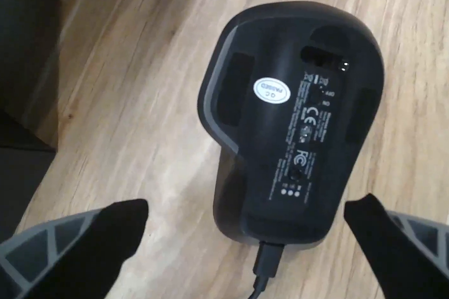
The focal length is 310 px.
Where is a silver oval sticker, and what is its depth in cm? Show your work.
Location: (270, 90)
Edges: (254, 85), (290, 95)
Span in pixels = sqrt((290 - 254)**2 + (95 - 85)**2) = 37 px
Actual span ~ 1.6 cm
Distance = focal length * actual span / span in pixels = 310 * 1.6 / 37 = 13.4 cm
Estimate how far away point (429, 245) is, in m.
0.07
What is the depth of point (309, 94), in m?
0.13
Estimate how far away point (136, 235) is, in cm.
10.2
